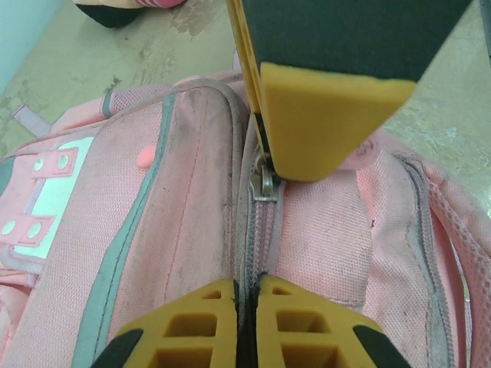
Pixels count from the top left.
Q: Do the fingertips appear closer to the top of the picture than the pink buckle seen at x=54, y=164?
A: no
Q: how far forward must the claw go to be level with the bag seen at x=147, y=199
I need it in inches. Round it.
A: 2
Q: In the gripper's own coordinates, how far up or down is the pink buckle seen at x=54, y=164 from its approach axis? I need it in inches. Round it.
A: down by 1
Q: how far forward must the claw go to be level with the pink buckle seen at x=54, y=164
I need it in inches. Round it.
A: 6
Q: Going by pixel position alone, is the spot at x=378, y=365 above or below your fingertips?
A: below
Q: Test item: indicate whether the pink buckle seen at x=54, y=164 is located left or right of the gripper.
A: left
